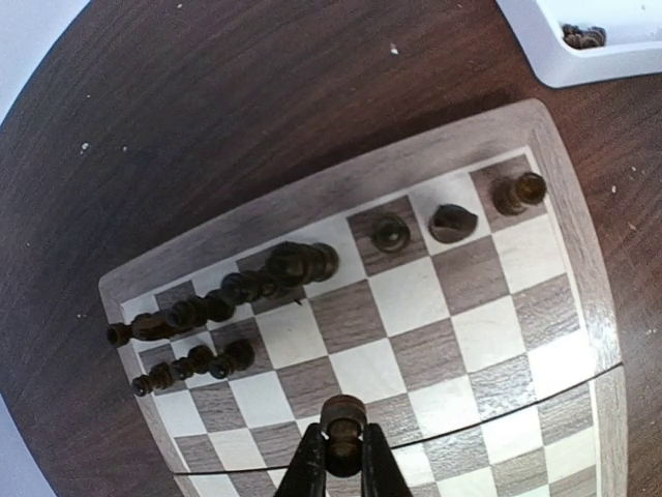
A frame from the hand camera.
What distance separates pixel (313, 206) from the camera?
0.165 m
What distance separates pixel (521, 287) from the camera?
0.147 m
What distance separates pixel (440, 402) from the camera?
0.156 m
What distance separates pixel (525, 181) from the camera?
0.117 m
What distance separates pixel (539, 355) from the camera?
0.145 m
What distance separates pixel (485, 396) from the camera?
0.151 m
